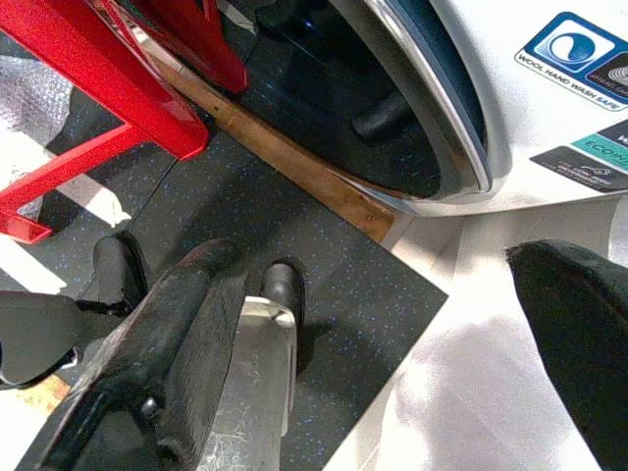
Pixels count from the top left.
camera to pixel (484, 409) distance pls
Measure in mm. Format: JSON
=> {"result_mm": 214}
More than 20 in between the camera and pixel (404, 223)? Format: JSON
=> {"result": true}
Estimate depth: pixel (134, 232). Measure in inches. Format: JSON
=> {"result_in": 24.6}
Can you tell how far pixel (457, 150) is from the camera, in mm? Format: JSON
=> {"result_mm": 200}
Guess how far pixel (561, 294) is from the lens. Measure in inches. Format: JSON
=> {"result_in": 3.1}
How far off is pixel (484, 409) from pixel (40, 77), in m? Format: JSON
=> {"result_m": 0.727}
